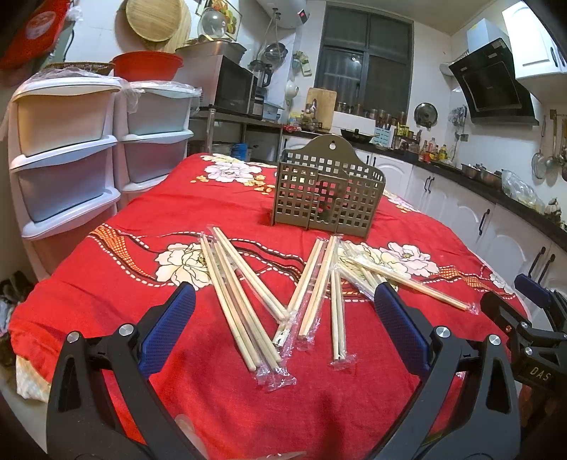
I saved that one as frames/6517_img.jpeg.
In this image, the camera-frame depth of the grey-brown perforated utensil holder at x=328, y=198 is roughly 0.4 m.
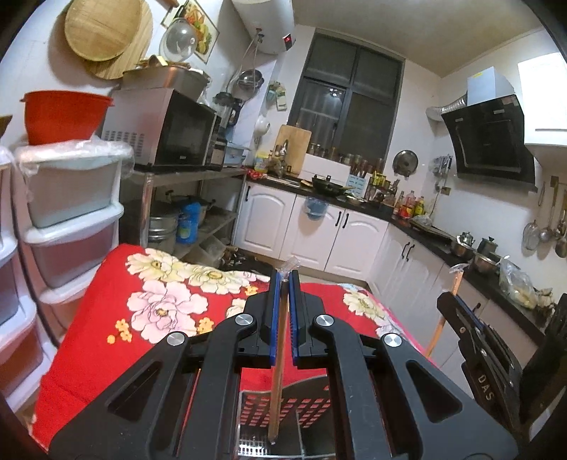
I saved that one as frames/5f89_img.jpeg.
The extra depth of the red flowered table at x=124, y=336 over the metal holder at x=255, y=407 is 0.1 m.
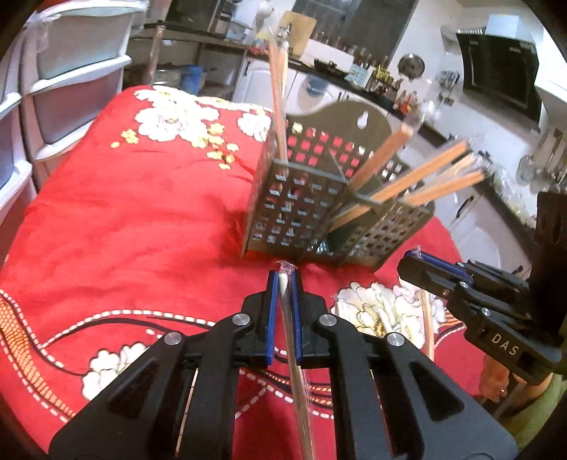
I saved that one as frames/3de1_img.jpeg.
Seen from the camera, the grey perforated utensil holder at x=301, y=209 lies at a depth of 0.2 m.
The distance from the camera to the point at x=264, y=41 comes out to 1.5 m.
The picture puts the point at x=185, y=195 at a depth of 0.2 m.
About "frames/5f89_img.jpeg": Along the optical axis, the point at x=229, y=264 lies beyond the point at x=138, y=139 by 1.1 m.
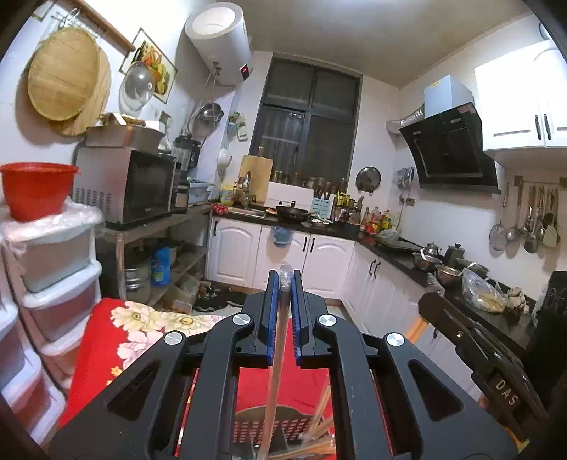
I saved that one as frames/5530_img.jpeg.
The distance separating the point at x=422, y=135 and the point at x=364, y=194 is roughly 1.0 m.
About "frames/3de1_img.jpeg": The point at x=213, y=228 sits 0.2 m from the camera.
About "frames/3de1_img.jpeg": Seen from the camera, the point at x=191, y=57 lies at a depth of 1.2 m.
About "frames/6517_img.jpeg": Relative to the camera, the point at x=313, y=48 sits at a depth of 1.9 m.
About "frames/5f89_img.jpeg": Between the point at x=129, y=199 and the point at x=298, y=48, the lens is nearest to the point at x=129, y=199.
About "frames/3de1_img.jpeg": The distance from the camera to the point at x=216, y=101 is 0.5 m.
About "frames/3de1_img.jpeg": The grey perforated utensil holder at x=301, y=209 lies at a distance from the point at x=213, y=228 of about 0.1 m.
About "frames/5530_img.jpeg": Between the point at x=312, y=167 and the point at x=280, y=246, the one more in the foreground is the point at x=280, y=246.
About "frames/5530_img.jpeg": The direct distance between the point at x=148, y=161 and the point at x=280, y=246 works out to 1.3 m.
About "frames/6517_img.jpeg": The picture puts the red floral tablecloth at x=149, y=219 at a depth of 0.3 m.
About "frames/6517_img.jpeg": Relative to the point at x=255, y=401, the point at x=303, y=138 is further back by 1.8 m.
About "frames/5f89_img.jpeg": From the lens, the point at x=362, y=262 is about 1.8 m away.
